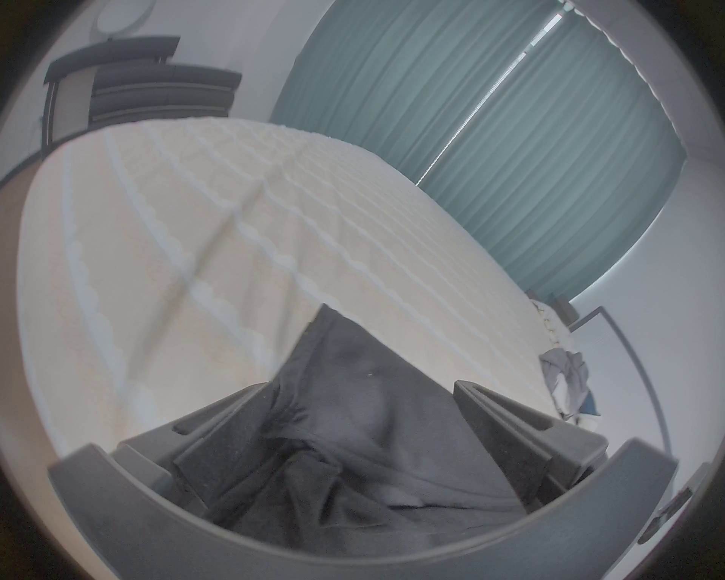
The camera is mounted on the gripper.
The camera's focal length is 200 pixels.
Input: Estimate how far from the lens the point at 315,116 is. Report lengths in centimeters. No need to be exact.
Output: About 136 cm.
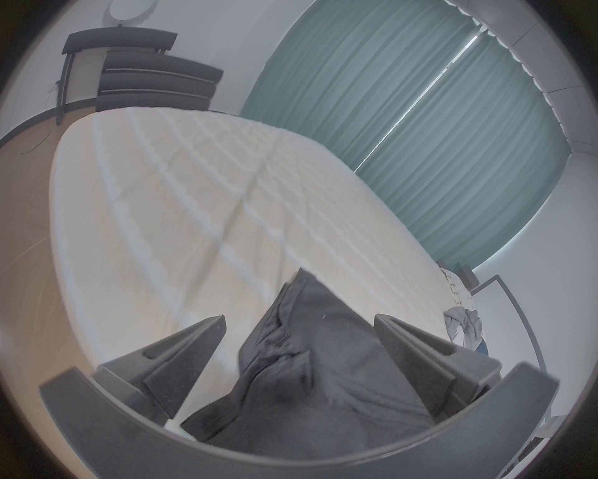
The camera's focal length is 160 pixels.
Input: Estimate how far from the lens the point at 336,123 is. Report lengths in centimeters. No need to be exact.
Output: About 136 cm.
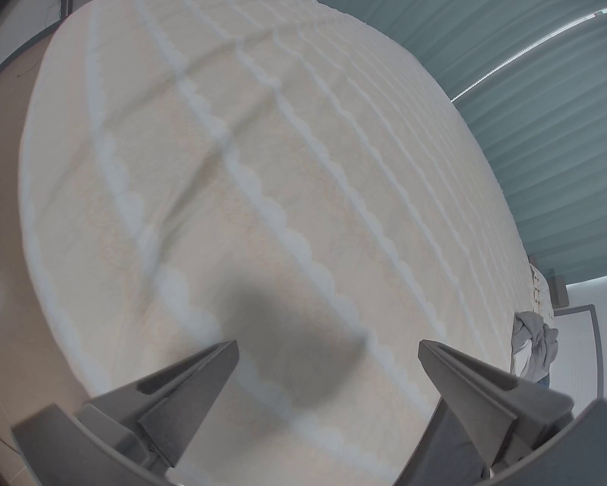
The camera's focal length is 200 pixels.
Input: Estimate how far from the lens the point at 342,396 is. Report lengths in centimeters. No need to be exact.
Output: About 11 cm.
